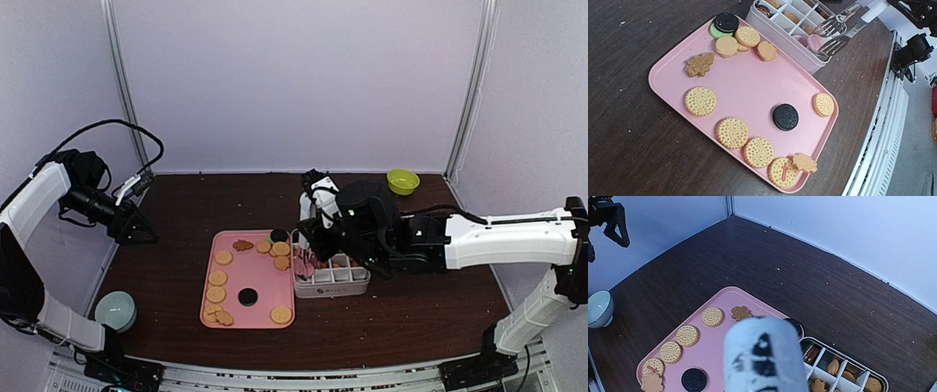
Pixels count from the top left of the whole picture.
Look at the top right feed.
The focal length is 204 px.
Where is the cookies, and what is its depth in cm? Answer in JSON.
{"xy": [733, 132], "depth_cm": 29.9}
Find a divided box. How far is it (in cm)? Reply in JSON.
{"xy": [781, 36], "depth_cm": 34.8}
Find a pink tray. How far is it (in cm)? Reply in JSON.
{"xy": [743, 89], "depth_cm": 33.5}
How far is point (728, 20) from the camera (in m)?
0.340
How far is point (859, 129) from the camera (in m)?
0.420
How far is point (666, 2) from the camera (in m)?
0.329
